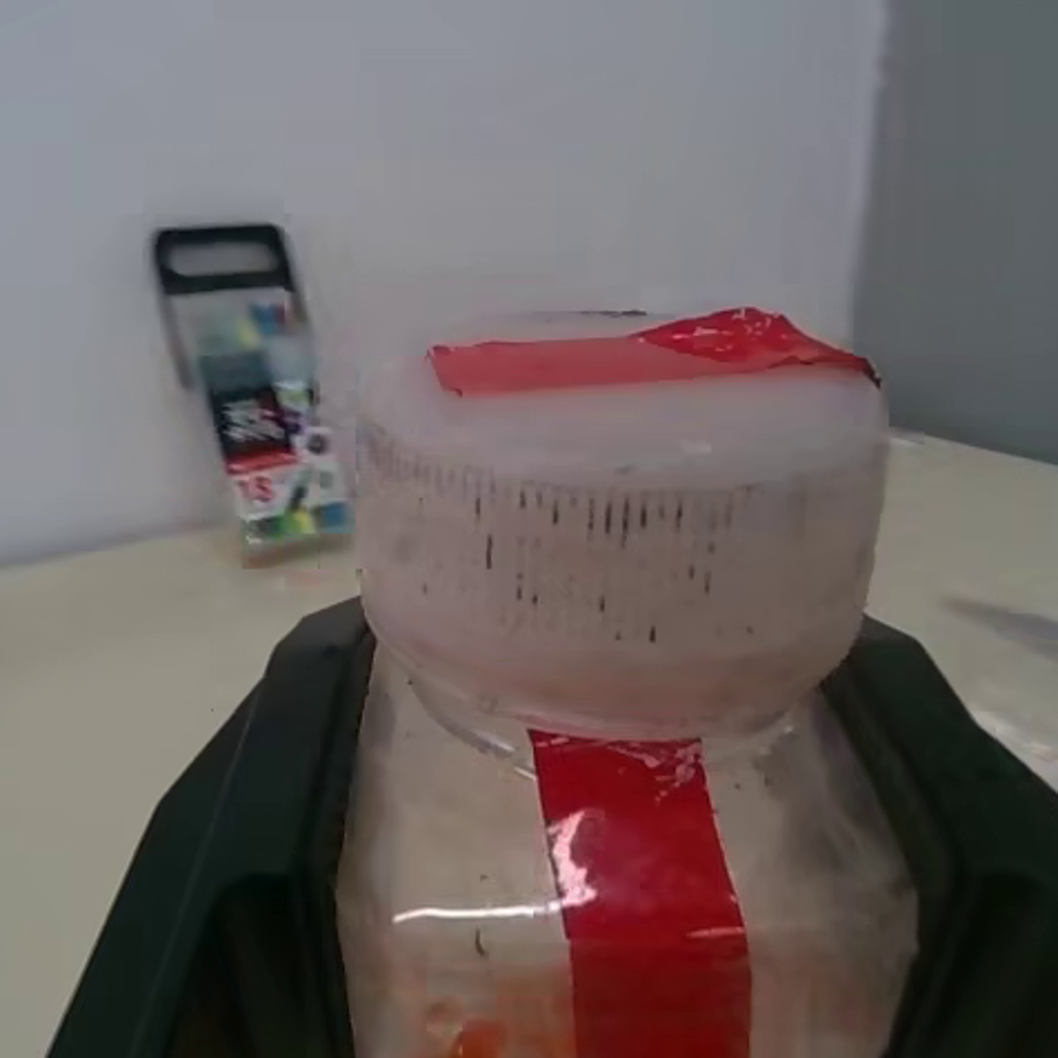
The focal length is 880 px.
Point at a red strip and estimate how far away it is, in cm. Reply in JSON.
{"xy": [654, 921], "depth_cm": 6.1}
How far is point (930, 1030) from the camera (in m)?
0.063
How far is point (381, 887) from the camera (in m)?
0.063
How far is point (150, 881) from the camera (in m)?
0.061
